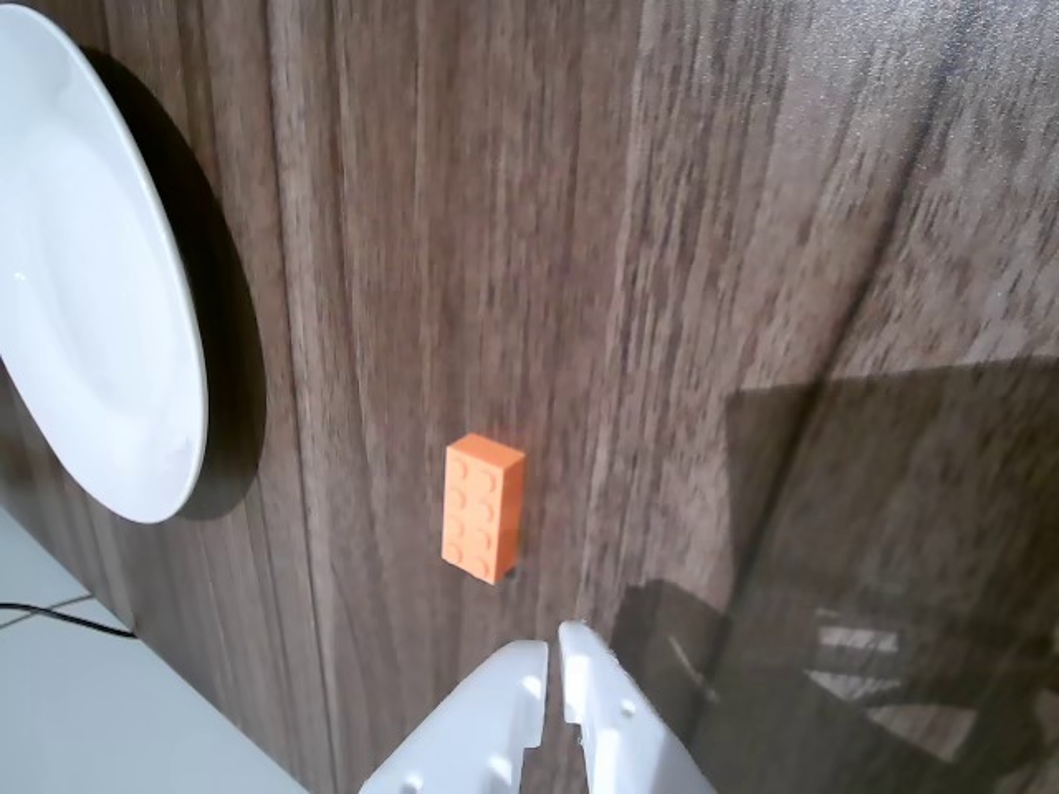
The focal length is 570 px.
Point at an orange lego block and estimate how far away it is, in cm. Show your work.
Location: (483, 470)
Edges: (476, 577), (487, 438)
Span in the image = √((487 - 476)² + (577 - 438)²) = 139 px
True span ≈ 3.4 cm
Distance from the camera = focal length × true span / span in the image = 570 × 3.4 / 139 = 13.9 cm
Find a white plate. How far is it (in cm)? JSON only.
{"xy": [101, 348], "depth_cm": 22.8}
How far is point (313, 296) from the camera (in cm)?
16.2
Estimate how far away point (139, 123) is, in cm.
18.4
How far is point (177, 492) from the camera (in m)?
0.198
